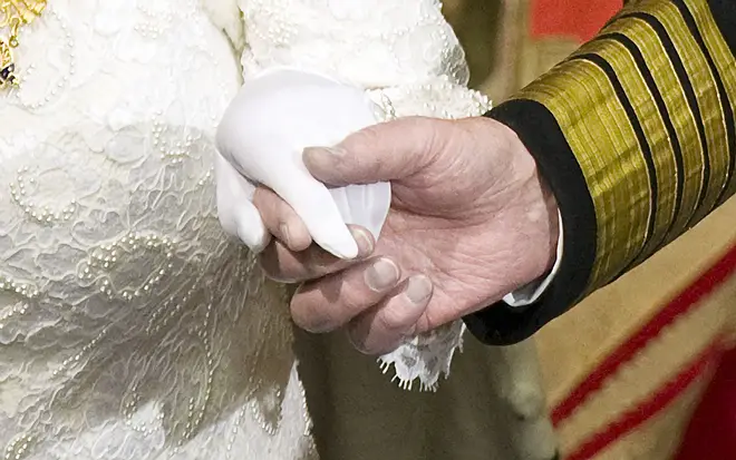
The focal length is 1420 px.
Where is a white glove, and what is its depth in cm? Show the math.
Position in the image: (280, 163)
Endpoints: (260, 74), (338, 256)
Apparent size = sqrt((338 - 260)^2 + (256 - 74)^2) = 198 px
Real size ≈ 9.5 cm
Distance = focal length * real size / apparent size = 1420 * 9.5 / 198 = 68.1 cm
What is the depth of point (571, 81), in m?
0.76
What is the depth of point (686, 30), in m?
0.78
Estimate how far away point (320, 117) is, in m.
0.68
